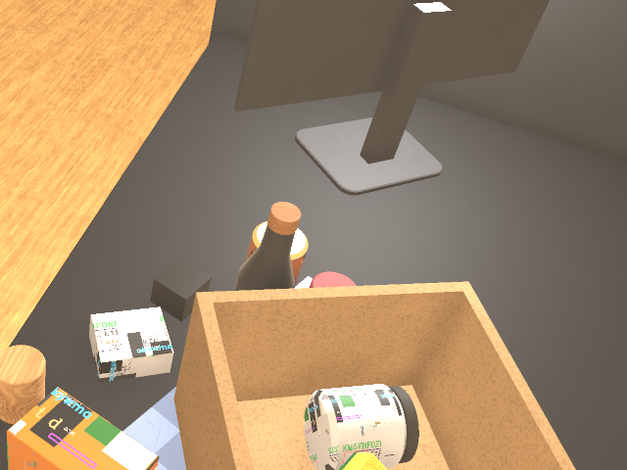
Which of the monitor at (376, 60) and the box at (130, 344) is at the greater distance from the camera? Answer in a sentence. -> The monitor is the farther one.
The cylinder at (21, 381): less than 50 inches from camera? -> Yes.
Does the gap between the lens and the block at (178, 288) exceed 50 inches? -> No.
